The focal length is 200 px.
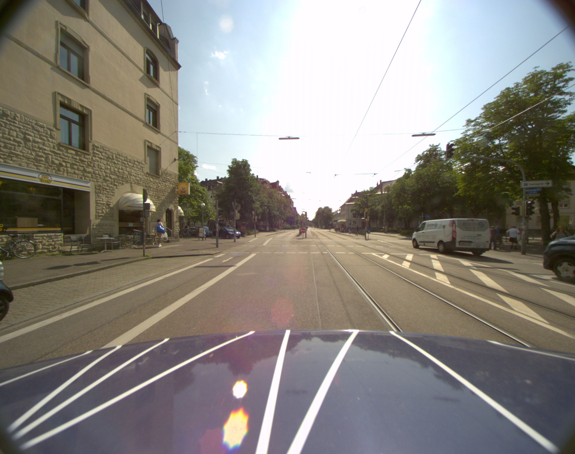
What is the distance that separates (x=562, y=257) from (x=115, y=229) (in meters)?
19.0

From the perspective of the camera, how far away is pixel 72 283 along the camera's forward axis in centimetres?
608

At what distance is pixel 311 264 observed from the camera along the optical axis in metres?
8.98

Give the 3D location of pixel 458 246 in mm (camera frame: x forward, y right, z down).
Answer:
(10179, 8585, 872)

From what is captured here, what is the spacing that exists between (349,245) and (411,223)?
5871 cm

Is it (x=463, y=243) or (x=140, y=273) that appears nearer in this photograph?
(x=140, y=273)

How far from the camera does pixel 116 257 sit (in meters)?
9.81

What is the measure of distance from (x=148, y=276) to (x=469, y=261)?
14043 millimetres

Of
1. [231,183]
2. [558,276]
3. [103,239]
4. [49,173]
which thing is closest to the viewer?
[558,276]

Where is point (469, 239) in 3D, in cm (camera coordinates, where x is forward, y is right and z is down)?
(1004, 901, 53)

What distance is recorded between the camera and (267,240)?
2214 cm

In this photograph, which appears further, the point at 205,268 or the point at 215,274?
the point at 205,268

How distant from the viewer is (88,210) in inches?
414

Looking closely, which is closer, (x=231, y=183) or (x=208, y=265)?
(x=208, y=265)

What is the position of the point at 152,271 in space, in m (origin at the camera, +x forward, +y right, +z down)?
(7.87, -5.31, 1.62)

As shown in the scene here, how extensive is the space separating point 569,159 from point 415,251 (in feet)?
78.0

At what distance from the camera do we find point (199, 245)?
16.0 meters

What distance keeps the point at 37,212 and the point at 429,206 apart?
42.4 meters

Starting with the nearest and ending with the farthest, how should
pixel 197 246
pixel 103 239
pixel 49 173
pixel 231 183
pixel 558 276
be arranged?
pixel 558 276 < pixel 49 173 < pixel 103 239 < pixel 197 246 < pixel 231 183

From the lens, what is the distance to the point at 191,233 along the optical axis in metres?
26.7

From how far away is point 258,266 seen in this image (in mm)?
8562

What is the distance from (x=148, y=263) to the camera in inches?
360

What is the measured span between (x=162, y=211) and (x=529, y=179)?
1263 inches
